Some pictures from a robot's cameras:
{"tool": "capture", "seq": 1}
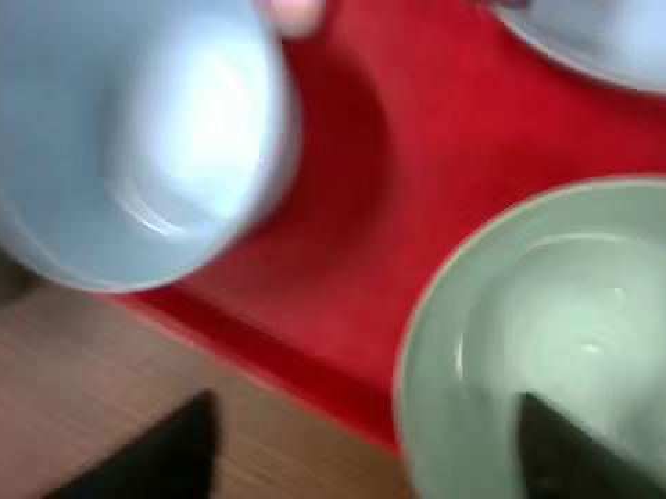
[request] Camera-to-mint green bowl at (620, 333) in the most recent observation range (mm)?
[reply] Around 144 mm.
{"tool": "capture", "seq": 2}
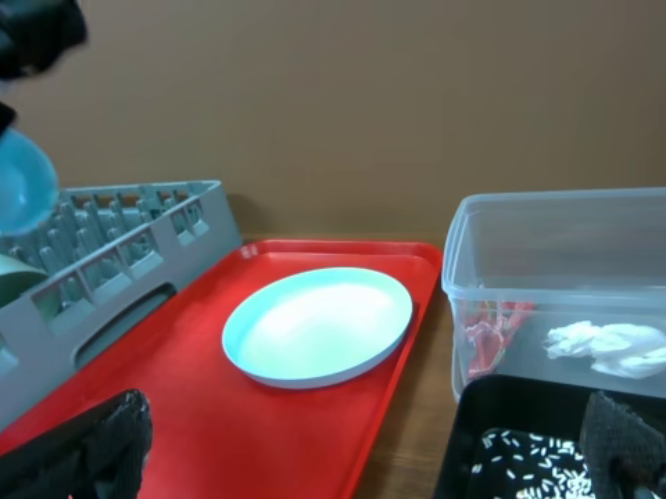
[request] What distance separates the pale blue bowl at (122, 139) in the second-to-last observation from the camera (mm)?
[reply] I'd estimate 193 mm.
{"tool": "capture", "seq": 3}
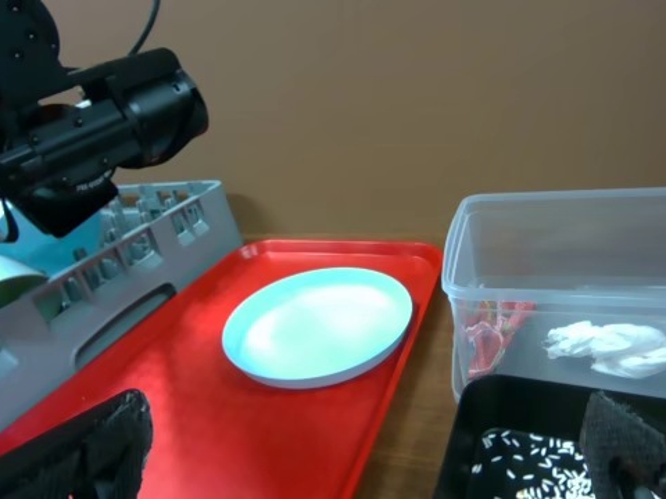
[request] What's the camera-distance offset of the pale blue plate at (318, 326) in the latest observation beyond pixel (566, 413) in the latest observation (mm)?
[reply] Approximately 177 mm.
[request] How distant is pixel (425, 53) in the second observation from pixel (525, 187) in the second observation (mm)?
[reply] That's roughly 202 mm.
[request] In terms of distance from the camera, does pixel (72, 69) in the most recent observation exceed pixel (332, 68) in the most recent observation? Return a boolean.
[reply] False
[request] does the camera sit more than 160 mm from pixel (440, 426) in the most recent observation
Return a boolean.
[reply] True
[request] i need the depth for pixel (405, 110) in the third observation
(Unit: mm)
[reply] 550 mm or so.
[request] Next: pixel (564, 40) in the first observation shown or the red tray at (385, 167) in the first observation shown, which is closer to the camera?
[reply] Pixel (564, 40) in the first observation shown.
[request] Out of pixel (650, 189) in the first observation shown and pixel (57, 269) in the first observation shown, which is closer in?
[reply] Pixel (650, 189) in the first observation shown is the nearer one.
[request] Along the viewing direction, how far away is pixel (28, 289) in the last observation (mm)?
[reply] The depth is 415 mm.
